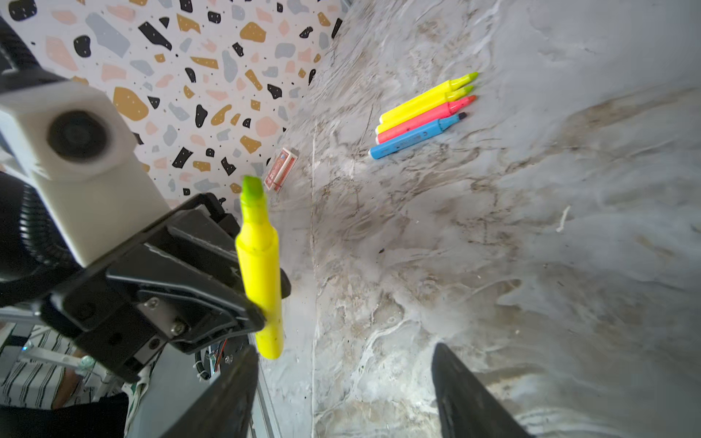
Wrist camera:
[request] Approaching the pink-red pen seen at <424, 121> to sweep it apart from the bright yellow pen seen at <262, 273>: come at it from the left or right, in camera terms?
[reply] left
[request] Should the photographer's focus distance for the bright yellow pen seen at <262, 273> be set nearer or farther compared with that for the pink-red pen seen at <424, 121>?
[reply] nearer
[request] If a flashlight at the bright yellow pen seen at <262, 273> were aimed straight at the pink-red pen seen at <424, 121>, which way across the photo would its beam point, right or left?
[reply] right
